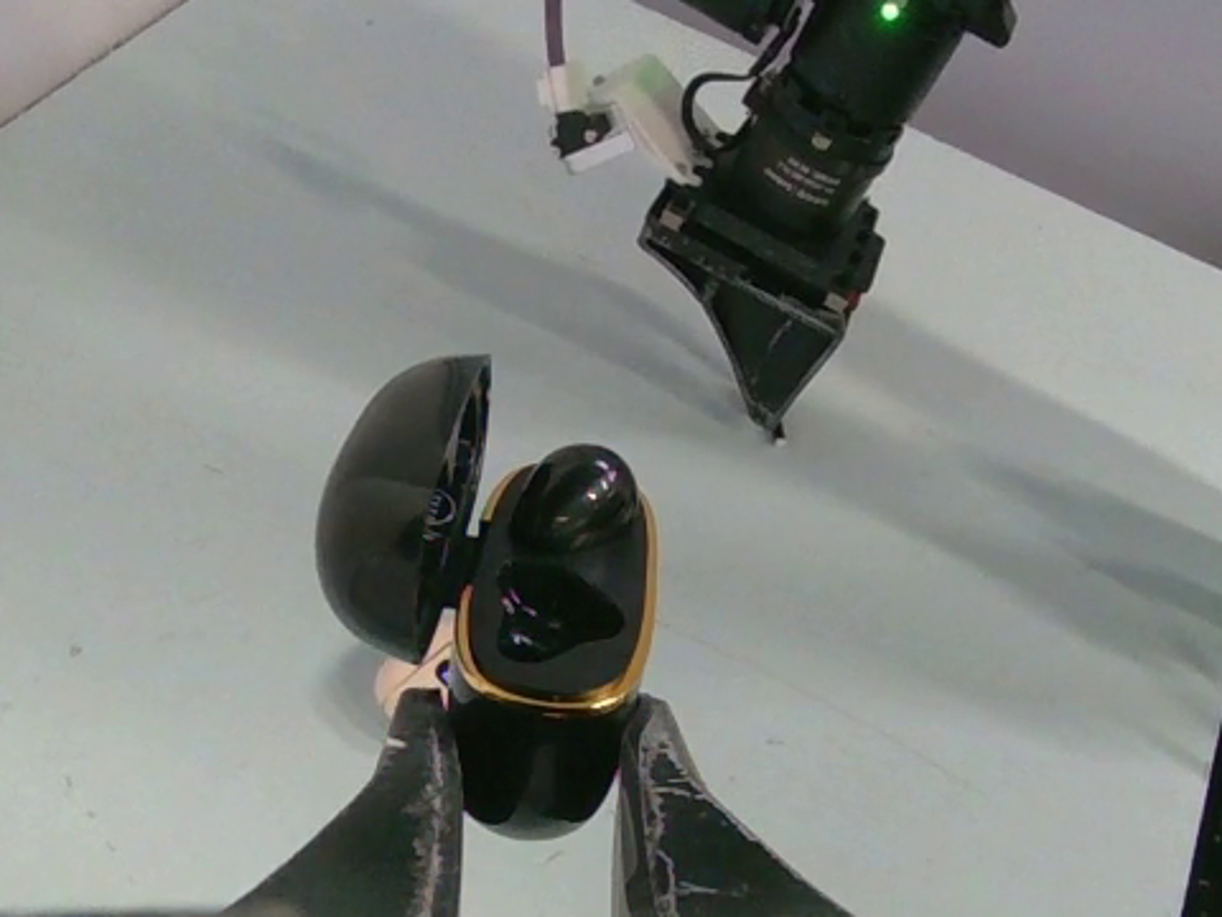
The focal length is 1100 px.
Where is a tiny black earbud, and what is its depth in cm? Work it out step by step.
Pixel: (579, 508)
Endpoints: (515, 513), (634, 483)
Apparent span = sqrt((634 - 515)**2 + (513 - 483)**2) = 123 px
Physical span ~ 1.4 cm
Distance from the camera = focal length * physical span / apparent span = 1100 * 1.4 / 123 = 12.5 cm
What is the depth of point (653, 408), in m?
0.561
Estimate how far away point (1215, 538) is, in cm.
57.3
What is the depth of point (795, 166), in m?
0.448
